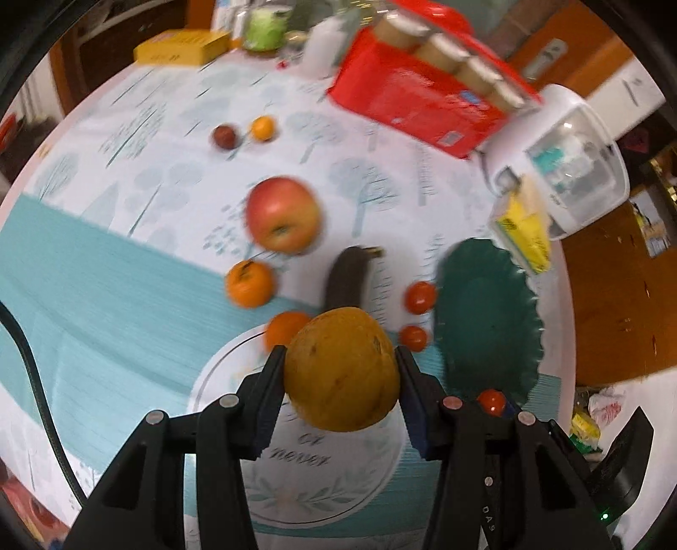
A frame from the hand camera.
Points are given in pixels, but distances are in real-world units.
Can you estimate how far the spot at pixel (x=170, y=304) is from the spot at pixel (x=390, y=431)? -> 23.8 cm
Please report the distance between the lens and the spot at pixel (x=374, y=361). -> 9.3 cm
What's the range from the camera to the spot at pixel (x=170, y=304)? -> 19.4 cm
Relative to the camera, is the spot at pixel (x=537, y=170) farther off than the spot at pixel (x=547, y=232)? -> no
Please report the distance between the lens and the spot at pixel (x=390, y=431). -> 22.6 cm
How much distance separates the camera from the spot at pixel (x=492, y=327)? -> 30.9 cm
Tell me how far into the scene the spot at pixel (x=267, y=150) sits, measured from the camera. -> 27.7 cm
